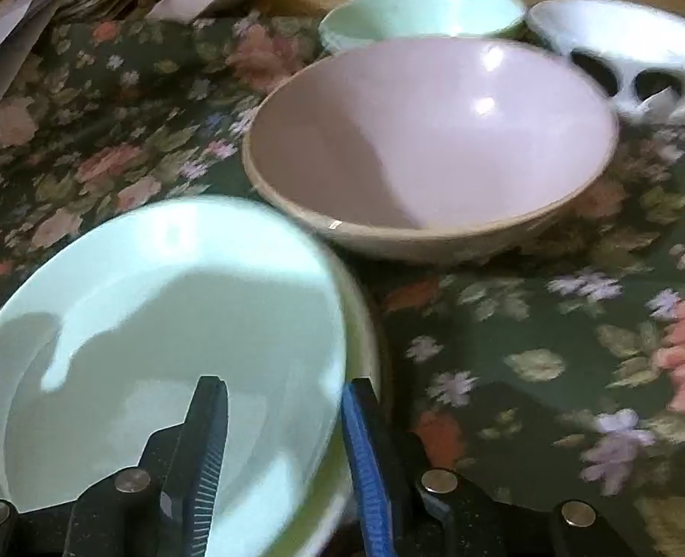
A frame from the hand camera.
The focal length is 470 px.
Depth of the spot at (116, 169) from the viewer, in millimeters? about 314 millimeters
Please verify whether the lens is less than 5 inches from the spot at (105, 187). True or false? false
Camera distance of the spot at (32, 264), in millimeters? about 261 millimeters
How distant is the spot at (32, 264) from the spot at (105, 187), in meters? about 0.079 meters
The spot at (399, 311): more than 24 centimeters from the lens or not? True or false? false
